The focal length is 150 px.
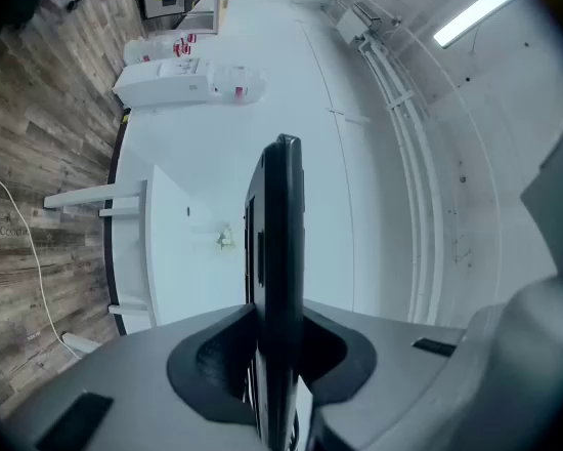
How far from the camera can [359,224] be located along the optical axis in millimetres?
1659

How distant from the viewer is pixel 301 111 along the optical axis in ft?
4.936

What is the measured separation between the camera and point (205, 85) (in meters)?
0.977

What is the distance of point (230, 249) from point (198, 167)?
2.441 ft

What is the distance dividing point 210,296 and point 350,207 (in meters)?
1.619

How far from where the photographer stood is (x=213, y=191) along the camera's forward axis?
1.178 meters

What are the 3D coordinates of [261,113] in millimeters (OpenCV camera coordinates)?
(-190, -1140, 1352)

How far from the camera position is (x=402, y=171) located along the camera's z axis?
6.135 feet

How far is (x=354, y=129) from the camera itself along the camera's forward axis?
174.8 centimetres

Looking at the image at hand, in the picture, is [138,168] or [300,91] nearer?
[138,168]

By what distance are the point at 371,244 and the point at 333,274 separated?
2.081ft

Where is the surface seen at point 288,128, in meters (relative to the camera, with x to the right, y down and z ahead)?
(0.078, -0.996, 1.436)

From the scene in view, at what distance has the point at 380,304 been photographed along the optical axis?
1.757m

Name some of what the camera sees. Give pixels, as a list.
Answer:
- keyboard (278, 269)

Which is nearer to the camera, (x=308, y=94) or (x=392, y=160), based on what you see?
(x=308, y=94)

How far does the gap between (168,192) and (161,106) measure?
1.230m

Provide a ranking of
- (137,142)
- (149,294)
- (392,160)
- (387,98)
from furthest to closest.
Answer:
(392,160)
(387,98)
(137,142)
(149,294)

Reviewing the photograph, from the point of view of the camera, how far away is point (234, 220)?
1.222 m
